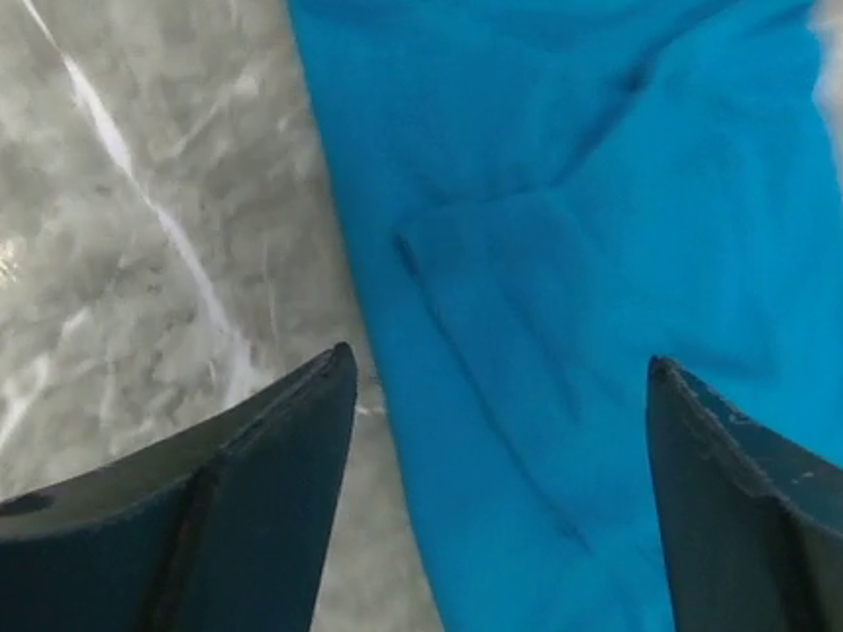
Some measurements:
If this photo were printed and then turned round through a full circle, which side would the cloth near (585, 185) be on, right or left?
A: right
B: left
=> A
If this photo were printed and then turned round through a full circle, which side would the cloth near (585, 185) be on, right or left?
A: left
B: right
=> B
